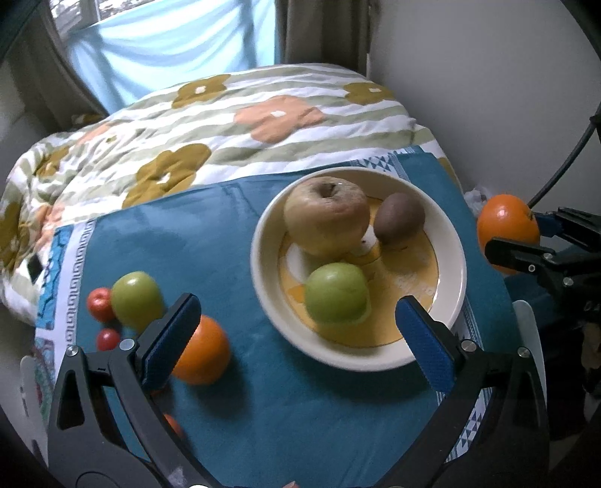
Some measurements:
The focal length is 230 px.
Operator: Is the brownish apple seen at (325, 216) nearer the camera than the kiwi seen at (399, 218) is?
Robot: Yep.
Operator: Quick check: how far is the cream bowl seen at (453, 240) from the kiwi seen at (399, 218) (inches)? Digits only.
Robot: 2.5
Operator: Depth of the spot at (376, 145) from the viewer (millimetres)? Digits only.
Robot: 590
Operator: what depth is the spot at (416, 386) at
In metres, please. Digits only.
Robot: 0.149
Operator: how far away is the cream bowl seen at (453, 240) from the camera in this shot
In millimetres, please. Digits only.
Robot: 193
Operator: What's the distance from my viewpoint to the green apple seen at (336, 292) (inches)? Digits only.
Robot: 5.8
